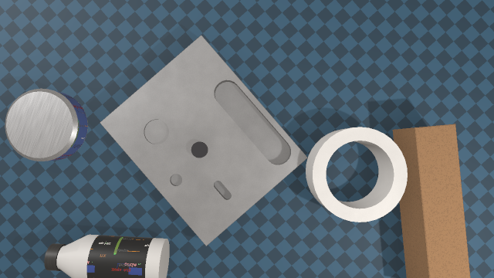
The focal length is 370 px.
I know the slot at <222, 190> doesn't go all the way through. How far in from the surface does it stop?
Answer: 0.9 cm
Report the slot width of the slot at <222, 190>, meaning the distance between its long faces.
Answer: 1.0 cm
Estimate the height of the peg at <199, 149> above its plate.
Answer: 0.7 cm
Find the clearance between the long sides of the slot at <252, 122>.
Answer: 3.1 cm
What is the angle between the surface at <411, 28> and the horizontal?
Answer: 0°
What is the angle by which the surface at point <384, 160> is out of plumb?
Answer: 0°
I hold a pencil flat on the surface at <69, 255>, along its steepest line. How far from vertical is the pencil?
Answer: 52°
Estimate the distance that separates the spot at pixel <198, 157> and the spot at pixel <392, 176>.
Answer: 22.1 cm
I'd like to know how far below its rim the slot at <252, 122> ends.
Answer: 1.3 cm
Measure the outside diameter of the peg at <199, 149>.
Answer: 1.9 cm
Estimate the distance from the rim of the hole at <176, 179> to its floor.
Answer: 0.5 cm
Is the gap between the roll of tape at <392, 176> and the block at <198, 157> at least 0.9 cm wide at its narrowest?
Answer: no
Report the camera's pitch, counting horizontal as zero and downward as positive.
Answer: 89°
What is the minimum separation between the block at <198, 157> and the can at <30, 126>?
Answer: 2.4 cm
